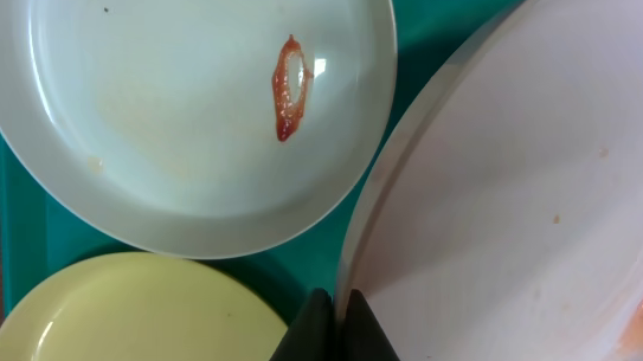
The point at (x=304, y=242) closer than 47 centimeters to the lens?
Yes.
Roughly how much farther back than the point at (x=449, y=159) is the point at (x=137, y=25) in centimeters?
10.3 centimeters.
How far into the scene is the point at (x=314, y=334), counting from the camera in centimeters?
7.0 centimeters.
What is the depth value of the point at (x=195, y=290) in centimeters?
21.4 centimeters.
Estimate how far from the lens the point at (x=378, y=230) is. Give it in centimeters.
8.6 centimeters.
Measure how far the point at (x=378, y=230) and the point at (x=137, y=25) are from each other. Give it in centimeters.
16.3 centimeters.
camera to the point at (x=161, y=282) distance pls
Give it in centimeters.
21.5 centimeters.
